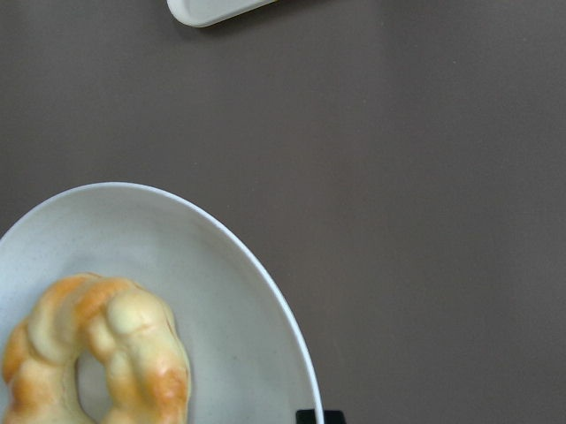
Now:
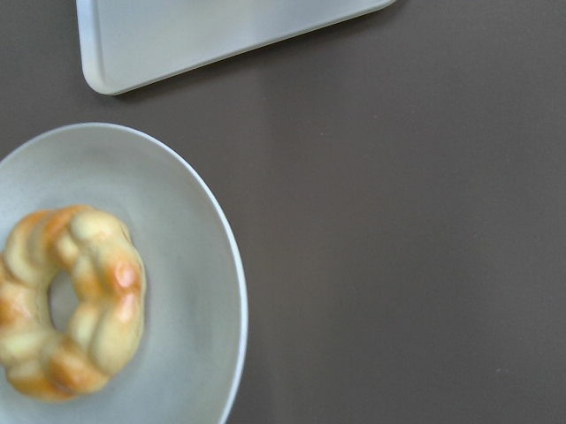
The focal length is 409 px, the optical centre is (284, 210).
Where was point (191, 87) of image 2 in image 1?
[291, 14]
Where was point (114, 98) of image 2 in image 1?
[199, 32]
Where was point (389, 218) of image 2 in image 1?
[541, 158]
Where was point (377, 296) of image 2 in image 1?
[522, 248]
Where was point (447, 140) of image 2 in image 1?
out of view
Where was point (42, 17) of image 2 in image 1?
out of view
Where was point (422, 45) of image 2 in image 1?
out of view
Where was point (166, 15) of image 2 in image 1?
out of view
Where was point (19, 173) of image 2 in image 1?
moved
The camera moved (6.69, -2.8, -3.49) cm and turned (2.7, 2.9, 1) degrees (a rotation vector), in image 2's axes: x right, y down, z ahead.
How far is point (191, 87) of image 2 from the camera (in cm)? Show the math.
Match in image 1: (291, 14)
Lens distortion: small
With the camera's turn undone = (291, 14) rotated by (-2.7, -2.9, -1) degrees = (267, 37)
Shift in x = 267 − 191 = 76 px
Pixels from centre = 267 − 284 = -17 px
Depth = (focal length × move right − pixels from centre × move ahead) ÷ shift = (409 × 6.69 − (-17) × (-3.49)) ÷ 76 = (2736.21 − 59.33) ÷ 76 = 2676.88 ÷ 76 = 35.2 cm
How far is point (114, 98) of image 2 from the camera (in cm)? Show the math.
Match in image 1: (199, 32)
Lens distortion: small
With the camera's turn undone = (199, 32) rotated by (-2.7, -2.9, -1) degrees = (176, 54)
Shift in x = 176 − 114 = 62 px
Pixels from centre = 176 − 284 = -108 px
Depth = (focal length × move right − pixels from centre × move ahead) ÷ shift = (409 × 6.69 − (-108) × (-3.49)) ÷ 62 = (2736.21 − 376.92) ÷ 62 = 2359.29 ÷ 62 = 38.1 cm
